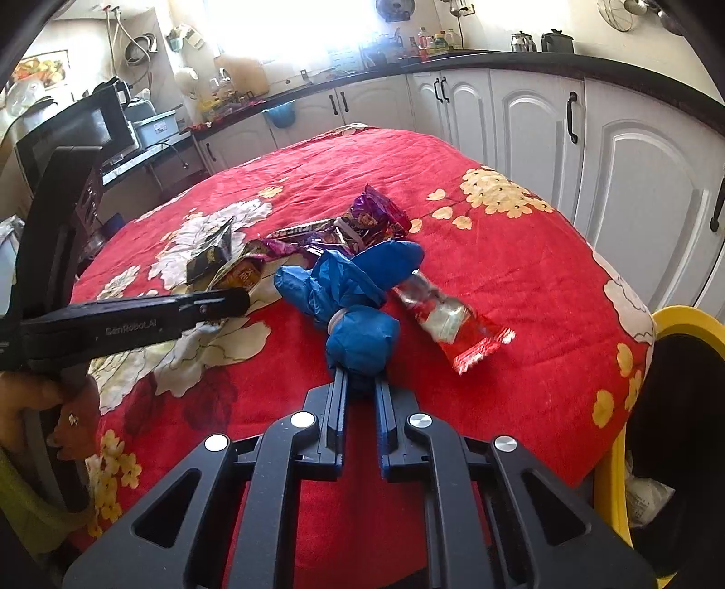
> Range to the surface at column 431, row 235? (in centimeters)
Around 19.2 centimeters.
> Find the real distance, not the image one, between the surface at column 431, row 235 and the surface at column 572, row 265. (in centimeters)
roughly 10.2 centimeters
> Depth order question: does the surface at column 392, row 417 come after the surface at column 431, row 485 going away from the camera?
Yes
> 5 centimeters: is the surface at column 467, row 306 farther than that from the camera?
Yes
